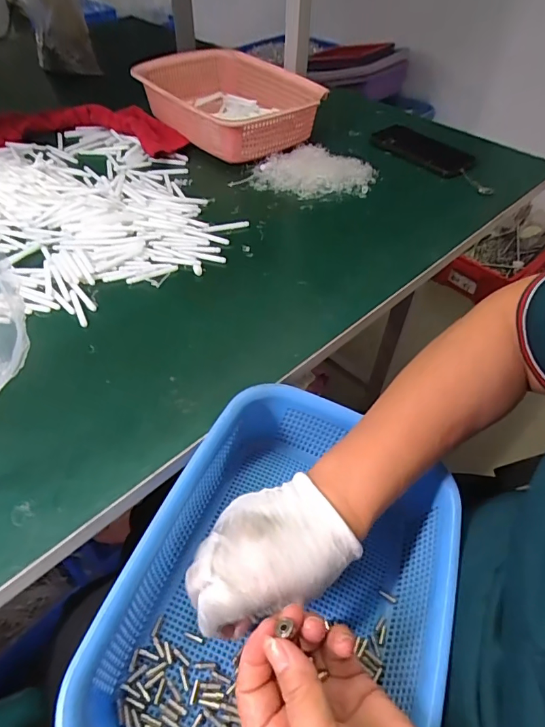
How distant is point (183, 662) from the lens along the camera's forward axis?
0.308 metres

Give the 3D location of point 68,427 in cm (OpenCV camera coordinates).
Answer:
(-17.2, 5.4, 37.3)

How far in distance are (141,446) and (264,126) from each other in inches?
19.23

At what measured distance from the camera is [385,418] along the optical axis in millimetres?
350

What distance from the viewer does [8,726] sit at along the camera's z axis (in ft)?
1.853

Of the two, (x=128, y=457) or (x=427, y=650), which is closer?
(x=427, y=650)

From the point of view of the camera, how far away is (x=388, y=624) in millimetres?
350

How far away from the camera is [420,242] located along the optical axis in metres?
0.544

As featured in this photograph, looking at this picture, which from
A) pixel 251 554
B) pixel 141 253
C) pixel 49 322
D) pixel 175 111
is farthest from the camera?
pixel 175 111

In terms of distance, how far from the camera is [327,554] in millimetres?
296

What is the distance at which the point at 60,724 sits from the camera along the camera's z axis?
23.1cm

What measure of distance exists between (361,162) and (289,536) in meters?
0.544

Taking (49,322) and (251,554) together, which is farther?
(49,322)

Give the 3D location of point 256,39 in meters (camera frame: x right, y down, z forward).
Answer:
(-0.060, -1.217, 1.660)

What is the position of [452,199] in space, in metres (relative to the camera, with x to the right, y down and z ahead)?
(0.246, -0.225, 0.606)

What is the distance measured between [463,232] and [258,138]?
31.5 cm

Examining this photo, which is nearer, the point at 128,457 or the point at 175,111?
the point at 128,457

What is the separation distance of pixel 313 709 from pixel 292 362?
0.263 metres

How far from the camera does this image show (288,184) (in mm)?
615

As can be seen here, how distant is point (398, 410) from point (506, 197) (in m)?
0.430

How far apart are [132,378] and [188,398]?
0.058 meters

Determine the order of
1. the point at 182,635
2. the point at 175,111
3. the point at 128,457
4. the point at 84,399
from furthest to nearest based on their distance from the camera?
the point at 175,111
the point at 84,399
the point at 128,457
the point at 182,635

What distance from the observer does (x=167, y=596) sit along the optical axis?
33.4 cm
